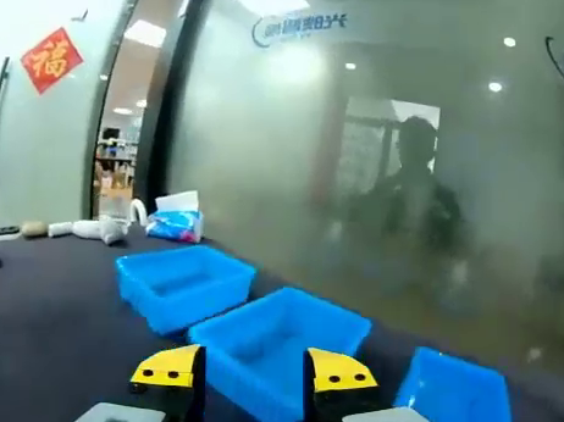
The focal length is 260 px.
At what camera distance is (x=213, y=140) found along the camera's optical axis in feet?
2.042

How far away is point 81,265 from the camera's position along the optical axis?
1.069ft

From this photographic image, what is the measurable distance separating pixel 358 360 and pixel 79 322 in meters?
0.334

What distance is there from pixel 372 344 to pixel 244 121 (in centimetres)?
50.4

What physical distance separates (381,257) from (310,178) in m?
0.189

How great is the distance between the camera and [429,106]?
34.0 centimetres

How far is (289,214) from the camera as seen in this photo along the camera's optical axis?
0.500 metres

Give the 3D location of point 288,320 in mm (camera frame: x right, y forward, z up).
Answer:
(11, 307, -138)

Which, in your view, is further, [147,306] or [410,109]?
[410,109]

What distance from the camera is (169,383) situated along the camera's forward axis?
0.215ft

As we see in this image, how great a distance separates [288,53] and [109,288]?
55.4 cm

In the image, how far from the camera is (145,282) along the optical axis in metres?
0.319

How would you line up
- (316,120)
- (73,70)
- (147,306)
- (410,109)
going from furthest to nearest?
(73,70)
(316,120)
(410,109)
(147,306)

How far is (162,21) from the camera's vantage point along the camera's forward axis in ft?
3.949

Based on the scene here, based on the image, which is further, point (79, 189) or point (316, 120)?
point (79, 189)

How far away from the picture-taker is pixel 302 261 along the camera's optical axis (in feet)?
1.595

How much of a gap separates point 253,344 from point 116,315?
0.169m

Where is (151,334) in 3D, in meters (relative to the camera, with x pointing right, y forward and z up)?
(-0.141, 0.235, -0.136)

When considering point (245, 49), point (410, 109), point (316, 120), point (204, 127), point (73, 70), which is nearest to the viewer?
point (410, 109)

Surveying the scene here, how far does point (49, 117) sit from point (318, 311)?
170.3cm

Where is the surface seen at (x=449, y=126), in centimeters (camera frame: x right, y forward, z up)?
(26.2, 32.4, 13.4)

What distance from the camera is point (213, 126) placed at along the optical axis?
2.035 feet

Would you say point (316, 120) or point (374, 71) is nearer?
point (374, 71)
